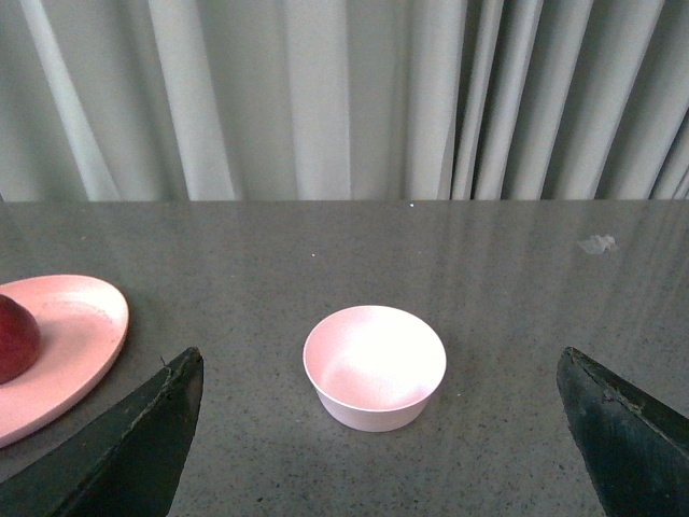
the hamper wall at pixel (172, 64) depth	Not in the image
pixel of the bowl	(374, 367)
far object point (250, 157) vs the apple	Point (250, 157)
